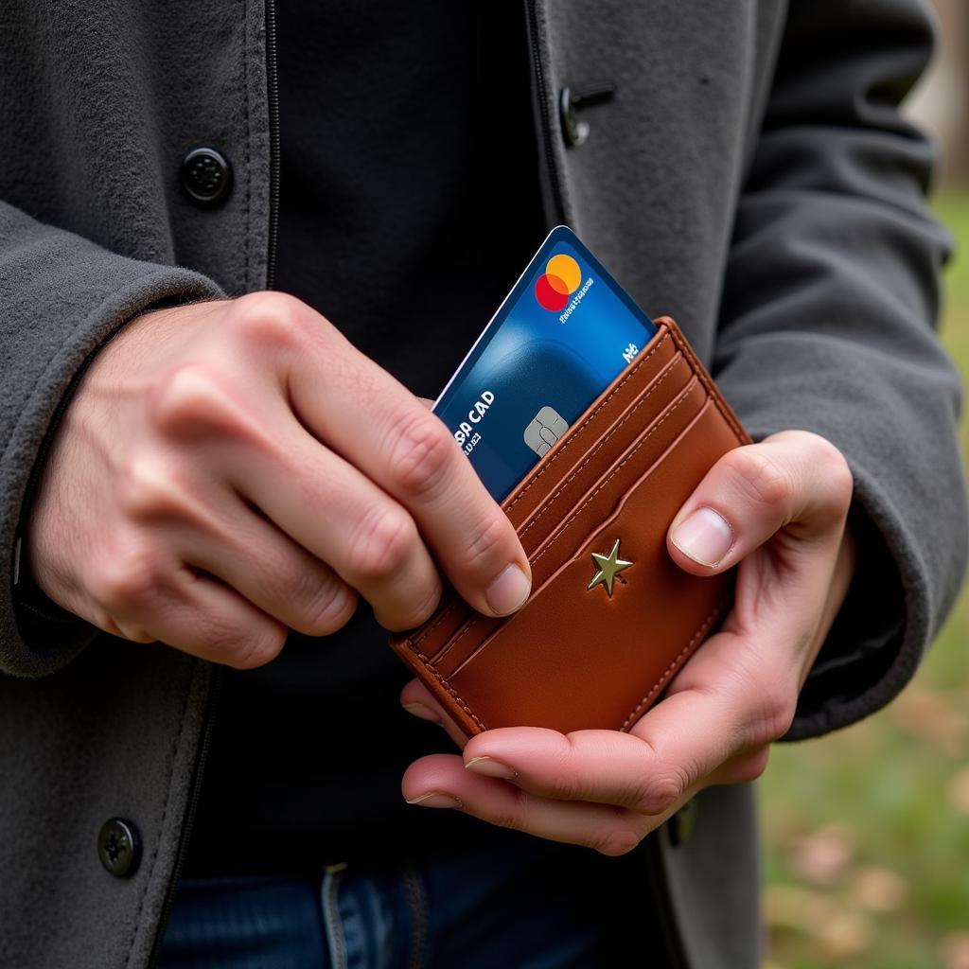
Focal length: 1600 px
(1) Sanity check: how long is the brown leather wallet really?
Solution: About 10.8 cm
